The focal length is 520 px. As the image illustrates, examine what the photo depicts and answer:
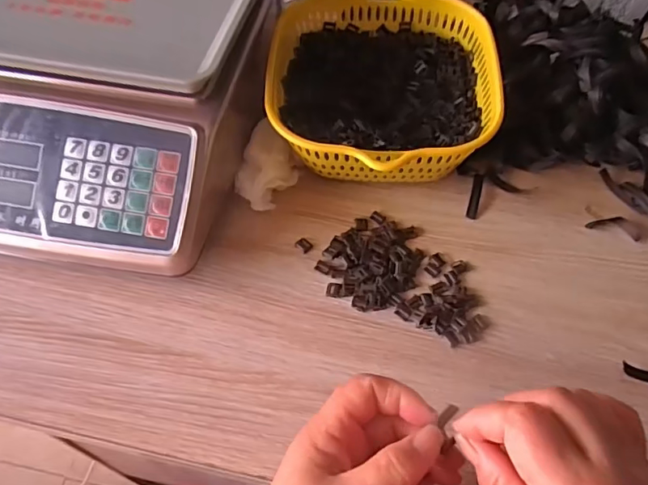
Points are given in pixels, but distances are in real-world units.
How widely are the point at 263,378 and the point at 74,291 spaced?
17.3 centimetres

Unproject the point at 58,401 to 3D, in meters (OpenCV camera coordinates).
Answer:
(-0.185, 0.112, 0.368)

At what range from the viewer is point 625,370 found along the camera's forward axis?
0.377 metres

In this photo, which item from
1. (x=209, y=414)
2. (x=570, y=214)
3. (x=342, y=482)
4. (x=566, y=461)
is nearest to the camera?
(x=566, y=461)

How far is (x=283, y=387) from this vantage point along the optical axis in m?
0.373

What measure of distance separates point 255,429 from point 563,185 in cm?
34.2

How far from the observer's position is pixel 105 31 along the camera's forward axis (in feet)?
1.436

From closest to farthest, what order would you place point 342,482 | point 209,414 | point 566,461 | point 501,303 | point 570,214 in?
point 566,461 → point 342,482 → point 209,414 → point 501,303 → point 570,214

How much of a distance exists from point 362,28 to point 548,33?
0.171 meters

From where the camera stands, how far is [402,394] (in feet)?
0.916

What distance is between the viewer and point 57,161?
0.418 m

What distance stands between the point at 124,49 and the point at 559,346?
16.13 inches

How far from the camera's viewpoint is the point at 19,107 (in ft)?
1.395

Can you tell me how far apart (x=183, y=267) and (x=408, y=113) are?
0.235 m

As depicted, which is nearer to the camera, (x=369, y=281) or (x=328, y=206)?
(x=369, y=281)

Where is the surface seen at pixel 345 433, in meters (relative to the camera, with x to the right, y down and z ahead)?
(0.011, 0.102, 0.271)

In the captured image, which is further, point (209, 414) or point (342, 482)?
point (209, 414)

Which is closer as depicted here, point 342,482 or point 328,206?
point 342,482

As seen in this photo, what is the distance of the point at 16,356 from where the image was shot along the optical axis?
391 millimetres

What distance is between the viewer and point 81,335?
40.1 centimetres

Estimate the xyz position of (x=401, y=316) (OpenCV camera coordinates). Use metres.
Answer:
(0.061, 0.058, 0.403)

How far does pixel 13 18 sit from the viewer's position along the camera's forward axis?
17.54 inches

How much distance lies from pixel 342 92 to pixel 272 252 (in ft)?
0.545
